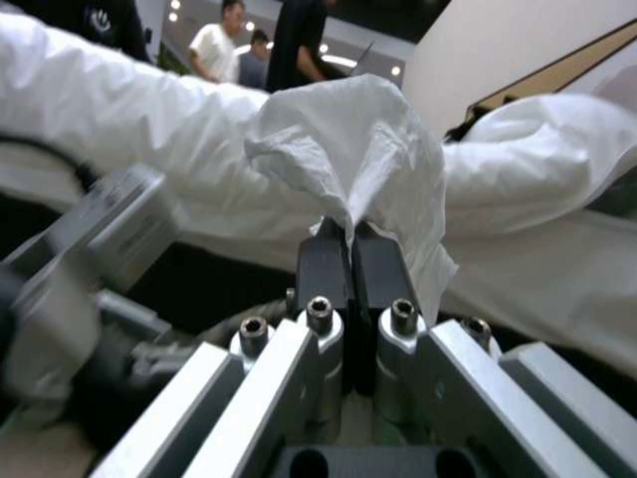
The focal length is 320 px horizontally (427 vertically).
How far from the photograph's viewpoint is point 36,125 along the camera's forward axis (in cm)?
49.5

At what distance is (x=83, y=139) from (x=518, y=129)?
881 millimetres

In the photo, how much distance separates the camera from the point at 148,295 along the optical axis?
0.611 metres

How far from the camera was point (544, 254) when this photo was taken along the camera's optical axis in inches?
23.21

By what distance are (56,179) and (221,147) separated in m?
0.268

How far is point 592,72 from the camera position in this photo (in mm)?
1205

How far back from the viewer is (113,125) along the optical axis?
0.514 metres

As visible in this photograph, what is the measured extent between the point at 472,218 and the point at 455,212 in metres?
0.035

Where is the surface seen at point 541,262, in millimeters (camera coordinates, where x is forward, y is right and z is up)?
(589, 412, -31)

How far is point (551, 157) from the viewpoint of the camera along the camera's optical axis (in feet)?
1.889

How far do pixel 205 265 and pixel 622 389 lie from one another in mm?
851

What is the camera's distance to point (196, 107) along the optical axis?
540mm

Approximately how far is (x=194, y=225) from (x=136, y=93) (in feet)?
0.625

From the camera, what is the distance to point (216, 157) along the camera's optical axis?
0.529 m

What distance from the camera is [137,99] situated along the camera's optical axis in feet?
1.739

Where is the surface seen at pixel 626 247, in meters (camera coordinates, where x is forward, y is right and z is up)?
(0.607, 0.588, -0.011)

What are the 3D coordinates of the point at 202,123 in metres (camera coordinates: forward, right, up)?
(0.534, -0.194, 0.146)

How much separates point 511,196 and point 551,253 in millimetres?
127
